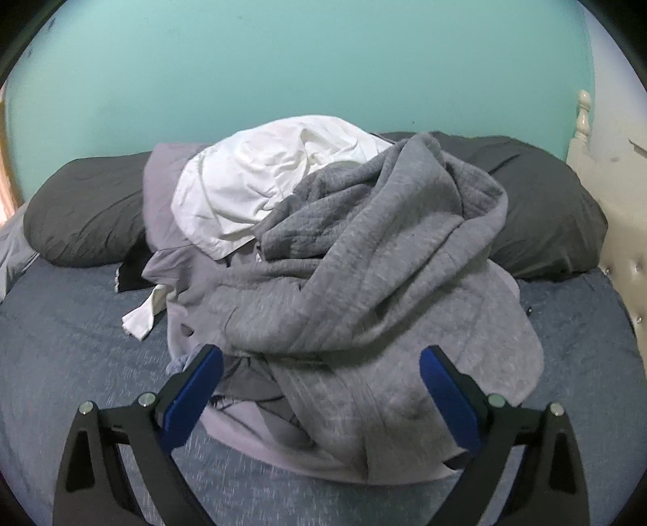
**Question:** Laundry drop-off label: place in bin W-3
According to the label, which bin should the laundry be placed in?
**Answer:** It should be placed in bin W-3.

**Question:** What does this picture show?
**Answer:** A pile of grey, white and mauve clothes lies on a bed with dark pillows, with two gripper fingers reaching in from the bottom of the view.

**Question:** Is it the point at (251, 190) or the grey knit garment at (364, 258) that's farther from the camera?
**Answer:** The point at (251, 190).

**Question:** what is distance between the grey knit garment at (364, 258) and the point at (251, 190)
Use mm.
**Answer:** 184 millimetres.

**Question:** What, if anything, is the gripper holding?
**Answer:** Nothing, it's open.

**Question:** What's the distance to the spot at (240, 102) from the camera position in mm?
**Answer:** 485 millimetres.

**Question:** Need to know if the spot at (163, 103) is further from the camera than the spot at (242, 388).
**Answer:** Yes.

